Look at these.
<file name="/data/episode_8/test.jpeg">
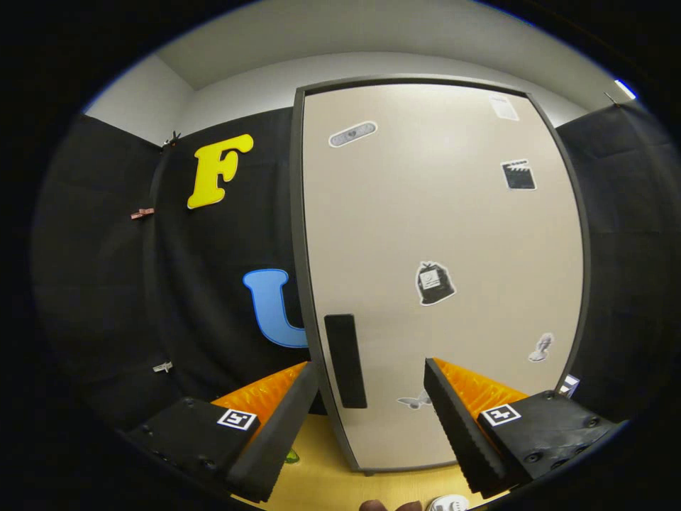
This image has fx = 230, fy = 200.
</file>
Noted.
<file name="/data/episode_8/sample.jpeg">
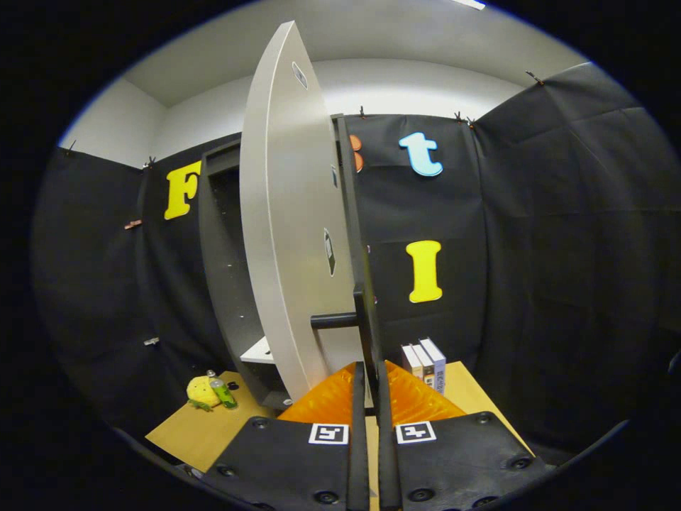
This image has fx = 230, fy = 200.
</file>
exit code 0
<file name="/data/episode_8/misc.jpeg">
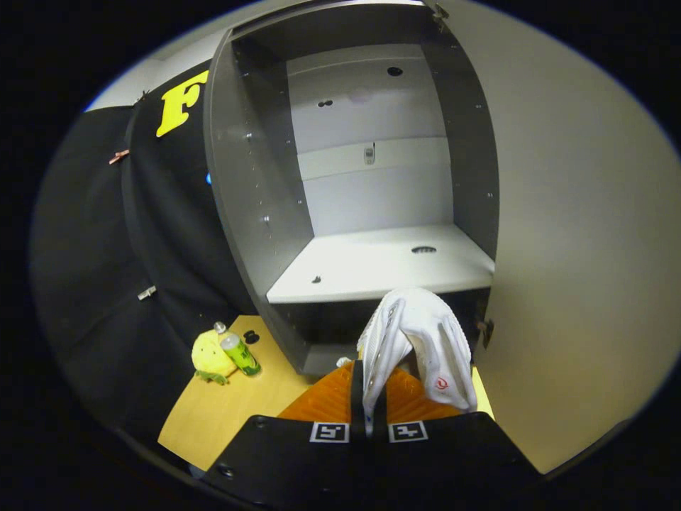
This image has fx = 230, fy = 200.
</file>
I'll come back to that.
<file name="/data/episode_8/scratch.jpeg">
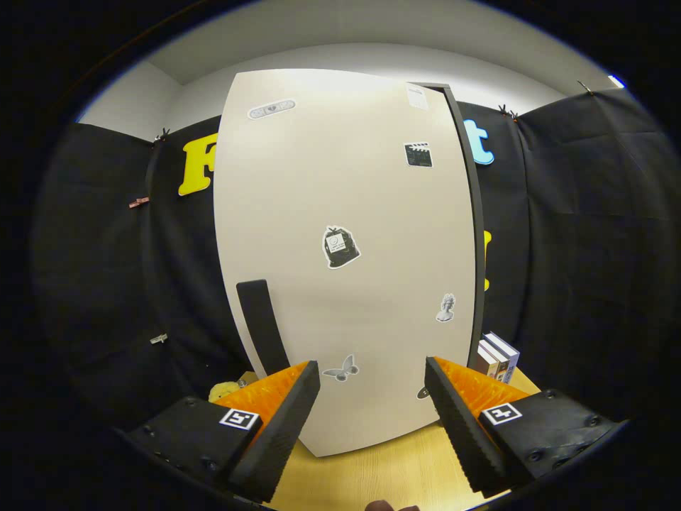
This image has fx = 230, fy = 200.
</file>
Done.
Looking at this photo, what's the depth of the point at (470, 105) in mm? 499
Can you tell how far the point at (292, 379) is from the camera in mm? 114
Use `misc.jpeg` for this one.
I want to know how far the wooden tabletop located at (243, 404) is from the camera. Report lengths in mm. 379
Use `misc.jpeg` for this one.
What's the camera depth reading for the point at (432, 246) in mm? 412
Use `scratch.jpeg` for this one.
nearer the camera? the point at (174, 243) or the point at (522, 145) point at (522, 145)
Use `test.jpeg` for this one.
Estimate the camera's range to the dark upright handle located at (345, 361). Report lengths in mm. 245
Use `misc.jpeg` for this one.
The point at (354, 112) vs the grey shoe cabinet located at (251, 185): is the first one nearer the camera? No
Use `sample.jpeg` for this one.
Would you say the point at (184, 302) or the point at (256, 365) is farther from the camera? point at (184, 302)
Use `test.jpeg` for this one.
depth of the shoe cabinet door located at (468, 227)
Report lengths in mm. 221
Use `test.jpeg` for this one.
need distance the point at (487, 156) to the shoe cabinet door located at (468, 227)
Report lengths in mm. 108
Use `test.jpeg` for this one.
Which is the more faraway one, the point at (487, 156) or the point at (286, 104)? point at (286, 104)
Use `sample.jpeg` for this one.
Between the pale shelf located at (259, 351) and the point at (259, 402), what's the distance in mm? 182
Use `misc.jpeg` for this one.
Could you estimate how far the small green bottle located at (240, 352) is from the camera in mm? 429
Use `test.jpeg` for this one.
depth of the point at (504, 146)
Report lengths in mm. 206
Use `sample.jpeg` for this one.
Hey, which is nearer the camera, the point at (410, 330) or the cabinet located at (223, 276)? cabinet located at (223, 276)
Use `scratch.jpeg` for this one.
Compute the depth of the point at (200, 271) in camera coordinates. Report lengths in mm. 813
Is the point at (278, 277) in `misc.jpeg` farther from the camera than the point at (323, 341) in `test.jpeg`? Yes
